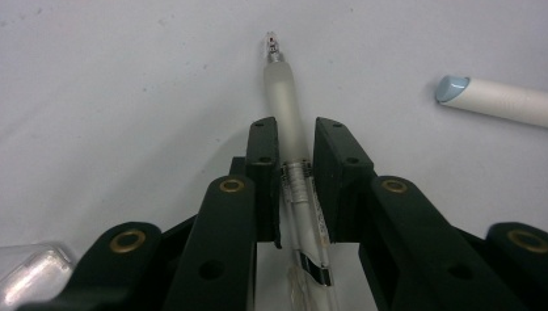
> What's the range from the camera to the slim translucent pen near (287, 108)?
10.0 centimeters.
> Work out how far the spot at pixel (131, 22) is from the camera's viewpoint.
12.3 centimeters.
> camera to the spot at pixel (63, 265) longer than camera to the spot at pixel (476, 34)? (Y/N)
N.
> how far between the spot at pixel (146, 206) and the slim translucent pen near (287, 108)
6.4 centimeters.
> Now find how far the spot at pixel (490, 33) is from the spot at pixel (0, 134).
20.9 centimeters.
